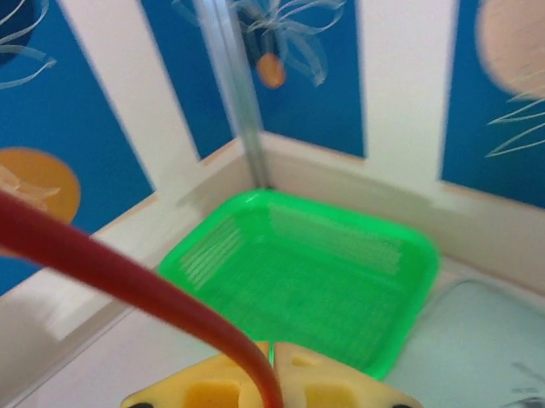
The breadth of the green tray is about 23 centimetres.
